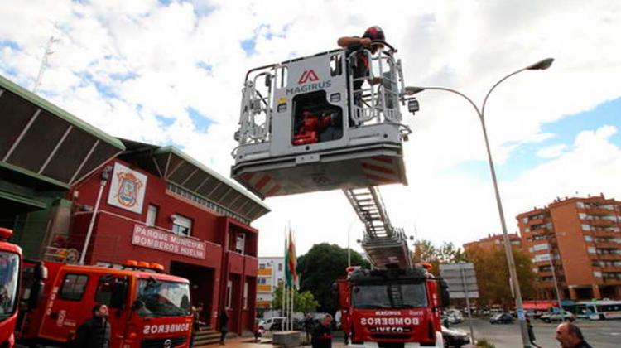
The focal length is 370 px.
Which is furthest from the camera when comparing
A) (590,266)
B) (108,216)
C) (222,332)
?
(590,266)

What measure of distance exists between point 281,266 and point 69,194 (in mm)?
57179

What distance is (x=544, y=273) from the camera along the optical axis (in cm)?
7462

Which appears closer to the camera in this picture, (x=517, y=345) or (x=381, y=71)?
(x=381, y=71)

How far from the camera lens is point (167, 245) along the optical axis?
17.7 metres

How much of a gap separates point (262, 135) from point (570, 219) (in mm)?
81599

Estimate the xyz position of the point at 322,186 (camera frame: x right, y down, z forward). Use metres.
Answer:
(0.20, 0.22, 6.28)

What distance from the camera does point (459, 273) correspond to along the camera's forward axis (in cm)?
1731

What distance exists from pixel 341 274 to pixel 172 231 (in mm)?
32151

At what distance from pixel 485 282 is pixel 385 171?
60979mm

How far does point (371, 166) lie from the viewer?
5.34 metres

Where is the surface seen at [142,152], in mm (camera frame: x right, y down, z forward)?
(-8955, -1172, 19781)

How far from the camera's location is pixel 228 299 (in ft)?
80.6

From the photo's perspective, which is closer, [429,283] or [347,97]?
[347,97]

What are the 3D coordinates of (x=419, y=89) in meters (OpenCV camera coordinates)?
(3.05, -2.38, 10.38)

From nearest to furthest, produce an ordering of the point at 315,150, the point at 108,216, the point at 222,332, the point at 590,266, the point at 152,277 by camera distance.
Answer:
1. the point at 315,150
2. the point at 152,277
3. the point at 108,216
4. the point at 222,332
5. the point at 590,266

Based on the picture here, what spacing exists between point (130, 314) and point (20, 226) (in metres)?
9.67

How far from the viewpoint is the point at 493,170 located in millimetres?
11766

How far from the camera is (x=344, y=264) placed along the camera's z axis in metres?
48.6

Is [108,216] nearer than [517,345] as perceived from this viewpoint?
Yes

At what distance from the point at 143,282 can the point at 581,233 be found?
80207mm

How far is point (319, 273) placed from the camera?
48.6 meters

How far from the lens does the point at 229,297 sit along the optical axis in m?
24.7
